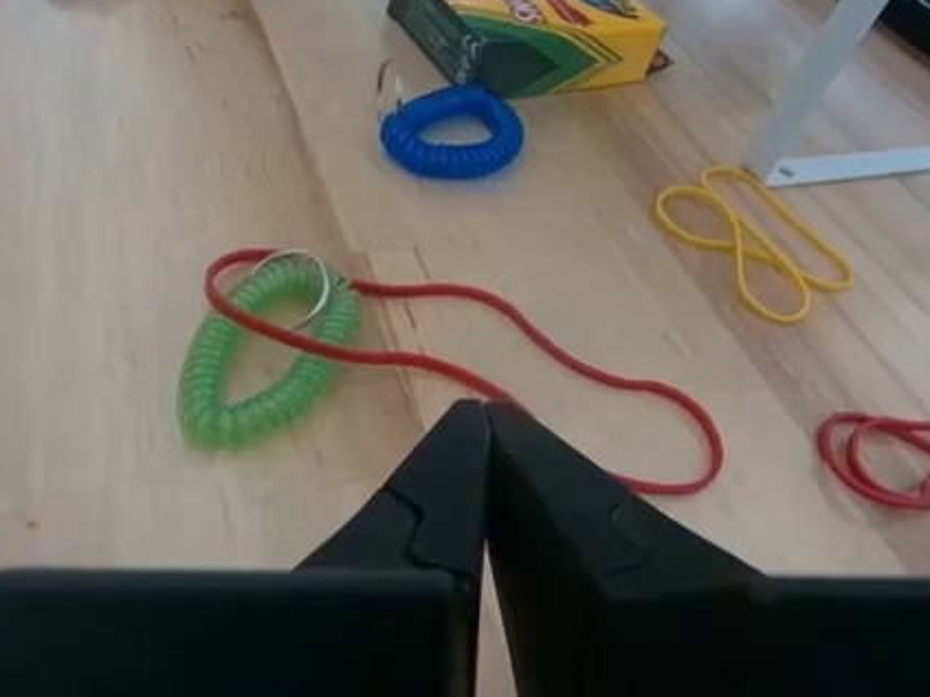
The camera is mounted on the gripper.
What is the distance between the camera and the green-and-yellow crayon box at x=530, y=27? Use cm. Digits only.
27.7
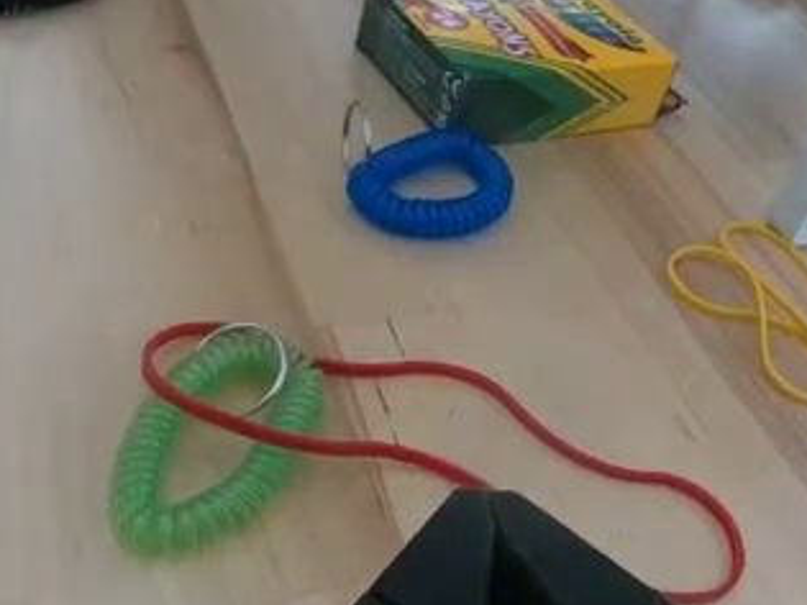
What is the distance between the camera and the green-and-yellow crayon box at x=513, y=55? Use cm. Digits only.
28.1
